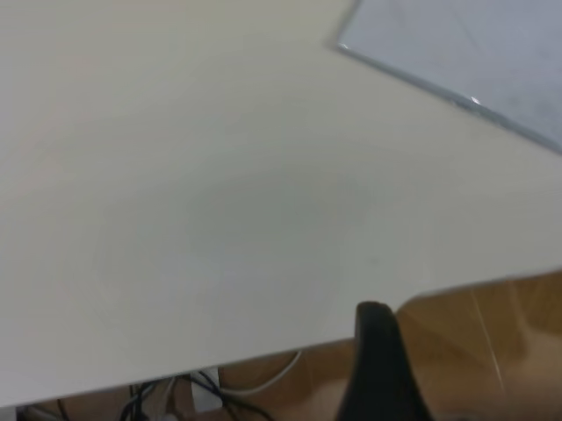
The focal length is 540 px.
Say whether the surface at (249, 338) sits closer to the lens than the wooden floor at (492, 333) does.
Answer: Yes.
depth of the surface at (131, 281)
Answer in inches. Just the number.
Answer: 18.1
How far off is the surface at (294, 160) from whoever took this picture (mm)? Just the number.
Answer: 498
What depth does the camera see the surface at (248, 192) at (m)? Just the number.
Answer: 0.487
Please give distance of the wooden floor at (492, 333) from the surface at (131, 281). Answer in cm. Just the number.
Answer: 100.2
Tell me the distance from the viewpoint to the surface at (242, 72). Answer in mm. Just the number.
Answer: 531
